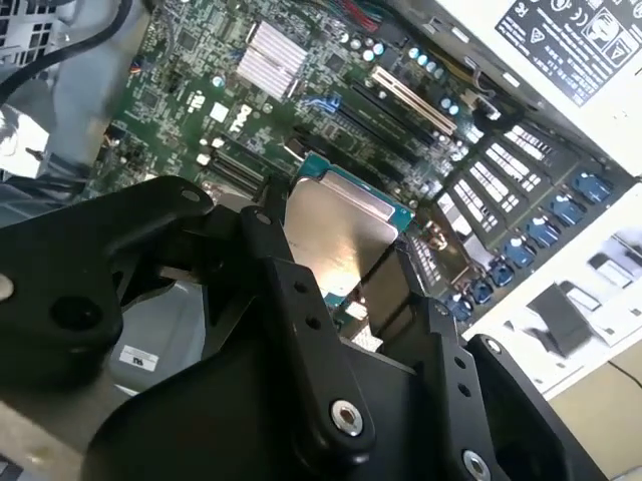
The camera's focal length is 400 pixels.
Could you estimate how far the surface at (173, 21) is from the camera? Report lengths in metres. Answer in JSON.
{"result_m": 0.305}

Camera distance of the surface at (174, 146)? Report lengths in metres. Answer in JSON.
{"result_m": 0.355}

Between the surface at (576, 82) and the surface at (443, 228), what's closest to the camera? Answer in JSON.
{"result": "surface at (576, 82)"}

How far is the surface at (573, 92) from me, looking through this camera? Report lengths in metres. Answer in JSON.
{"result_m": 0.194}

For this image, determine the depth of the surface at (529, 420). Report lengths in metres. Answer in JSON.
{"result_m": 0.093}

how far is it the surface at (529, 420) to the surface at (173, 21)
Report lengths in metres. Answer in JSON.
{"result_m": 0.341}

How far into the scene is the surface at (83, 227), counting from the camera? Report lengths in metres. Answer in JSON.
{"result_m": 0.077}

